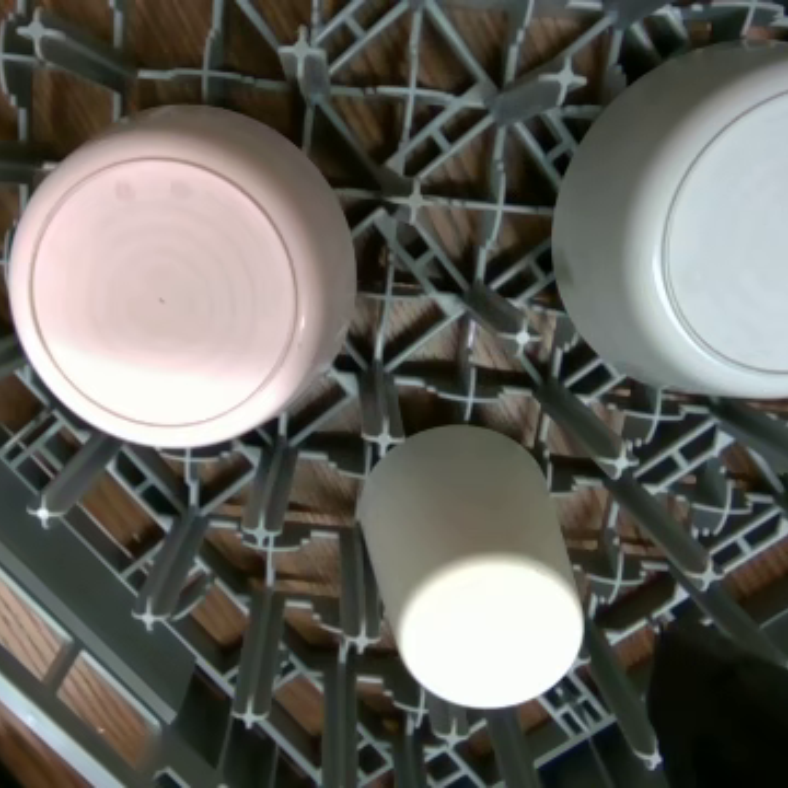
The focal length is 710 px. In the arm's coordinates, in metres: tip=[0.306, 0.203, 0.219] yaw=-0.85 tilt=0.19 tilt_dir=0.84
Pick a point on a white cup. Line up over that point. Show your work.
White cup: pixel (458, 522)
Going straight down, the gripper lands at: (320, 383)
Offset right in the picture ~ 0.045 m
Offset up in the picture ~ -0.040 m
Picture right, in the arm's axes = (cos(yaw), sin(yaw)) = (cos(-0.85), sin(-0.85)) = (0.660, -0.751)
Picture up, in the arm's axes = (-sin(yaw), cos(yaw)) = (0.751, 0.660)
Move = offset right * picture right + offset up * picture up = 0.045 * (0.660, -0.751) + (-0.040) * (0.751, 0.660) = (0.000, -0.060) m
Goal = tip + move = (0.306, 0.203) + (0.000, -0.060) = (0.306, 0.143) m
Length of the move = sqrt(0.000**2 + (-0.060)**2) = 0.060 m
Lined up already (within 0.02 m)? 0.060 >= 0.02, so no
